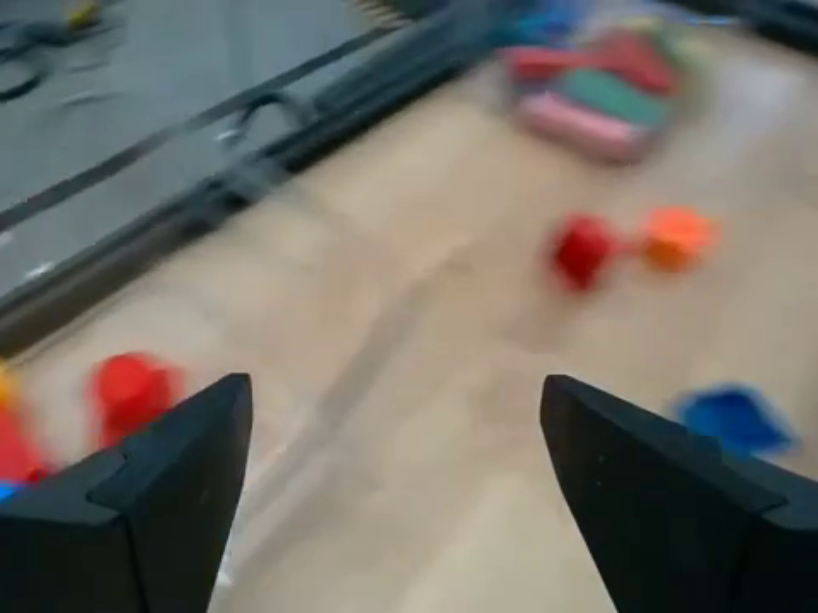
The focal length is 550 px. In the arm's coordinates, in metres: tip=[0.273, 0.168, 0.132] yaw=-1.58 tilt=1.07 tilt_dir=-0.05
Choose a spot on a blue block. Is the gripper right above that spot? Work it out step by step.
Blue block: at (728, 414)
Going straight down, the gripper lands at: (346, 592)
Gap right in the picture ≈ 0.171 m
Gap up in the picture ≈ 0.069 m
Picture right, in the arm's axes = (cos(yaw), sin(yaw)) = (cos(-1.58), sin(-1.58)) = (-0.009, -1.000)
Picture up, in the arm's axes = (-sin(yaw), cos(yaw)) = (1.000, -0.009)
Move = gap right · picture right + gap up · picture up = 0.171 · (-0.009, -1.000) + 0.069 · (1.000, -0.009) = (0.067, -0.172) m
Goal = tip + move = (0.273, 0.168) + (0.067, -0.172) = (0.340, -0.004) m
Distance to move = √(0.067² + (-0.172)²) = 0.185 m
Lined up (within 0.02 m)? 0.185 ≥ 0.02, so no
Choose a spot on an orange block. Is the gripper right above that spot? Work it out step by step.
Orange block: at (679, 235)
Going straight down, the gripper lands at: (346, 592)
Gap right in the picture ≈ 0.191 m
Gap up in the picture ≈ 0.184 m
Picture right, in the arm's axes = (cos(yaw), sin(yaw)) = (cos(-1.58), sin(-1.58)) = (-0.009, -1.000)
Picture up, in the arm's axes = (-sin(yaw), cos(yaw)) = (1.000, -0.009)
Move = gap right · picture right + gap up · picture up = 0.191 · (-0.009, -1.000) + 0.184 · (1.000, -0.009) = (0.182, -0.193) m
Goal = tip + move = (0.273, 0.168) + (0.182, -0.193) = (0.455, -0.025) m
Distance to move = √(0.182² + (-0.193)²) = 0.265 m
Lined up (within 0.02 m)? 0.265 ≥ 0.02, so no
